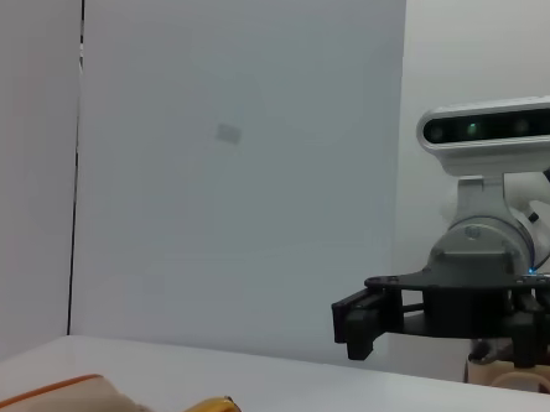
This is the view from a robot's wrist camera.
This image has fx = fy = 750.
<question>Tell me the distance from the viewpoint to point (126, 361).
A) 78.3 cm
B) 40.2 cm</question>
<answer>A) 78.3 cm</answer>
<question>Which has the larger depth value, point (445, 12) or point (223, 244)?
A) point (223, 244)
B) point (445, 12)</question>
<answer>B) point (445, 12)</answer>
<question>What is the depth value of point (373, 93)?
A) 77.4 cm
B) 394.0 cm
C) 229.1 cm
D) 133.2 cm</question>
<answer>A) 77.4 cm</answer>
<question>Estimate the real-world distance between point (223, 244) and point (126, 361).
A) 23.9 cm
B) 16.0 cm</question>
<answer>B) 16.0 cm</answer>
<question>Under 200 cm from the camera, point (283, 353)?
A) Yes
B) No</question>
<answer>A) Yes</answer>
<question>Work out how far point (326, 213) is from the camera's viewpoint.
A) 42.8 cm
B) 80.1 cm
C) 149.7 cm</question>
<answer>B) 80.1 cm</answer>
